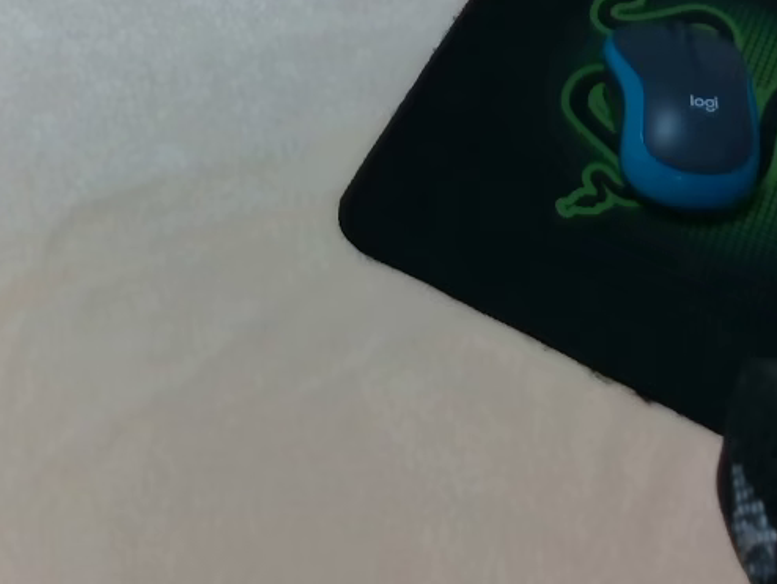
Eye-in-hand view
remaining gripper advance to the mouse located at [681, 103]	0.258m
the mouse located at [681, 103] left or right of hand	right
